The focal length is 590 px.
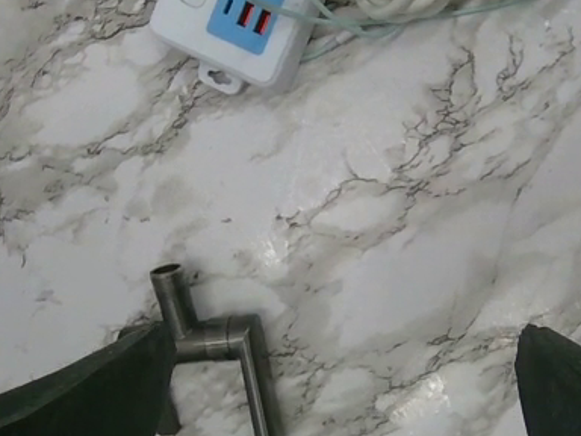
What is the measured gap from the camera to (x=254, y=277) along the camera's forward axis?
37.5 centimetres

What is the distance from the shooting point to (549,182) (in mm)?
325

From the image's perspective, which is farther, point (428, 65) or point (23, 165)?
point (23, 165)

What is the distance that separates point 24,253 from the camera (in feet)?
1.362

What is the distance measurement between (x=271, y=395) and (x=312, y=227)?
0.111 meters

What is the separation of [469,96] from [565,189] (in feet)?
0.251

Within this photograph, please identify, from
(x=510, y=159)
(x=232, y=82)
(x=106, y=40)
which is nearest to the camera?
(x=510, y=159)

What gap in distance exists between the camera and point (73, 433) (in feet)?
0.338

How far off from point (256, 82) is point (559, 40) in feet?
0.553

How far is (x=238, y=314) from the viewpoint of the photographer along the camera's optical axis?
379 millimetres

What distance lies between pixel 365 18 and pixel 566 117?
0.126 meters

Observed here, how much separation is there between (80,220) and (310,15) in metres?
0.196

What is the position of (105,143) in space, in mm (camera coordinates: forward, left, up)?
(394, 115, 46)

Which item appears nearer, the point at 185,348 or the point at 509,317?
the point at 509,317

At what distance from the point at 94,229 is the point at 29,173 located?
56 mm

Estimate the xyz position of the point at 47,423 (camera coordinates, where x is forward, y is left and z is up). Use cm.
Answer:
(9.5, 3.8, -3.2)

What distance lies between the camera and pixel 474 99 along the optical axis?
13.12 inches

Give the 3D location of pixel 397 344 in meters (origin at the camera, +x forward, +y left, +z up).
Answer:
(0.354, -0.065, -0.077)

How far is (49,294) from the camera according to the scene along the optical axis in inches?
16.26

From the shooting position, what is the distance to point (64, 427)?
10.0cm

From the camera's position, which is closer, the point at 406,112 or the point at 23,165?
the point at 406,112

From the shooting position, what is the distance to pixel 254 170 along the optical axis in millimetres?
370

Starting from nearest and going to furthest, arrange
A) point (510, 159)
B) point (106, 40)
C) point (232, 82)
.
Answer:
1. point (510, 159)
2. point (232, 82)
3. point (106, 40)
